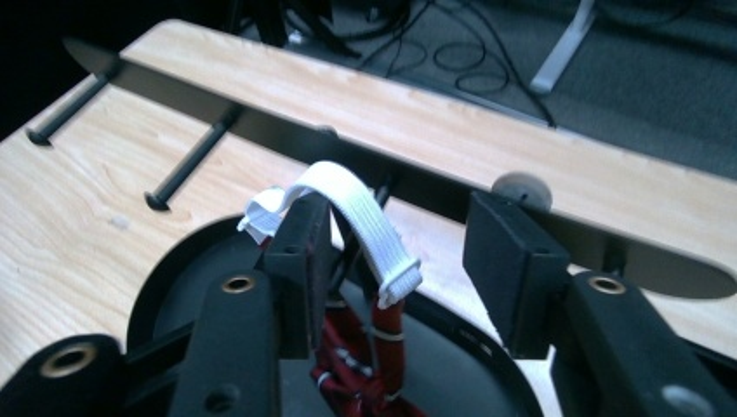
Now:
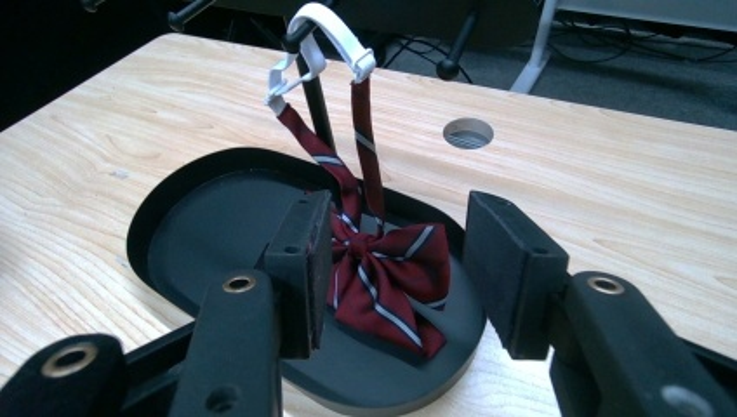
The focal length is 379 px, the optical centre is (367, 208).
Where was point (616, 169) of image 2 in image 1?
hidden
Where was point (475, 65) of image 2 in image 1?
[508, 26]
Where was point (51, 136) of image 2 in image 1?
[43, 161]
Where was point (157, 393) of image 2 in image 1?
on the gripper
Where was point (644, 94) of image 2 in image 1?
[698, 68]
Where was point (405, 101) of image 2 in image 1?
[446, 142]
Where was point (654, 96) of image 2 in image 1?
[711, 71]
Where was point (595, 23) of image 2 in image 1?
out of view
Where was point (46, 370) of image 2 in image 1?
on the gripper
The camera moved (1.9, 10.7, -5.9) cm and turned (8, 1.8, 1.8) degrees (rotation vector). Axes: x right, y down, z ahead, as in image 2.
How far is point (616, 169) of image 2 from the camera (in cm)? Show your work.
Match in image 1: hidden, so can't triangulate
Depth ≈ 33.0 cm
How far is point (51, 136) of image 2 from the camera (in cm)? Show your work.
Match in image 1: (43, 161)
Lens distortion: small
With the camera's turn undone = (43, 161) rotated by (-8, -1.8, -1.8) degrees = (23, 224)
Shift in y = 224 - 136 = 88 px
Pixels from centre = 224 - 208 = 16 px
Depth = (focal length × move down - pixels from centre × move ahead) / shift = (379 × 10.7 - 16 × (-5.9)) / 88 = (4055.3 - (-94.4)) / 88 = 4149.7 / 88 = 47.2 cm
